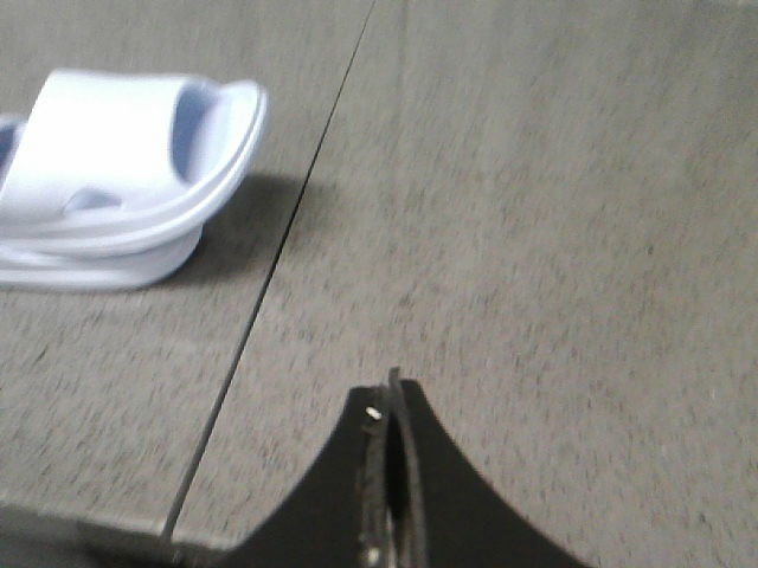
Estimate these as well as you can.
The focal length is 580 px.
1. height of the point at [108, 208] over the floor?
5.8 cm.
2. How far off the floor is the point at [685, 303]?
0.0 cm.
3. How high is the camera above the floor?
26.2 cm.
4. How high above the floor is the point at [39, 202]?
6.1 cm.
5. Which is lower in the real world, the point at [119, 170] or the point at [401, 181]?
The point at [401, 181].
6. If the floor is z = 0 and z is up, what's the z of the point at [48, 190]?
6.5 cm.
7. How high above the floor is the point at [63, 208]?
5.8 cm.
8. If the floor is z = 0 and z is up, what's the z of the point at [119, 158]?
7.8 cm.
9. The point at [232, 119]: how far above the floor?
8.0 cm.
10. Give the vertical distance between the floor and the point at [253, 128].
8.4 cm.
